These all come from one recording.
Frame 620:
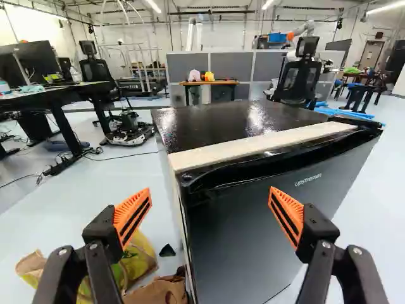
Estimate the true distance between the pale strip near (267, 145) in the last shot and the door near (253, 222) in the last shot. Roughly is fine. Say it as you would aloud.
fourteen centimetres

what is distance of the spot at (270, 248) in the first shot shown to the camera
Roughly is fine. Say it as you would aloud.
thirty-six centimetres

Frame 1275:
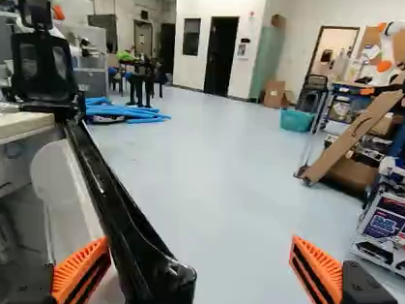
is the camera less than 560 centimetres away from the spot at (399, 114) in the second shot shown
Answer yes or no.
yes

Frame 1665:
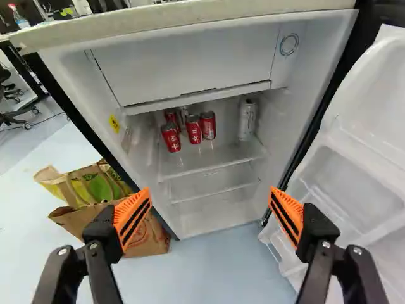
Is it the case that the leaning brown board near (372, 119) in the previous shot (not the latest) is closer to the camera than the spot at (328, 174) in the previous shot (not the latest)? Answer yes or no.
yes

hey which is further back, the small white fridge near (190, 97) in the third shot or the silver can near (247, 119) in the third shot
the silver can

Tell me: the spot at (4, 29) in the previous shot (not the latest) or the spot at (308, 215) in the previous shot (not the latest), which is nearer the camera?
the spot at (308, 215) in the previous shot (not the latest)

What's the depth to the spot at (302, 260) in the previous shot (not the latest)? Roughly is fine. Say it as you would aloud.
fifteen centimetres

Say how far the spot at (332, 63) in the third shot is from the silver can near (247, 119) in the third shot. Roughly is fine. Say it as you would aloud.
twenty-eight centimetres

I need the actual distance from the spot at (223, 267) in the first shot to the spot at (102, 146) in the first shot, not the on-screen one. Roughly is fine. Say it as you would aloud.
two hundred thirty-seven centimetres

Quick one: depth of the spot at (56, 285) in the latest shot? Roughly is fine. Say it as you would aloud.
eight centimetres

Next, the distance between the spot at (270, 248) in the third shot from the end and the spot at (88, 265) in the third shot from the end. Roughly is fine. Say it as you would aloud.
thirty-eight centimetres

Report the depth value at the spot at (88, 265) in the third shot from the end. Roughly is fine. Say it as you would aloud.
nine centimetres

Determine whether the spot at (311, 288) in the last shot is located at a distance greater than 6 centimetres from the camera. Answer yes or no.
yes

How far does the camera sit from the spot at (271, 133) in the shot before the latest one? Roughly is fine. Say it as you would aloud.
three hundred eighty-nine centimetres

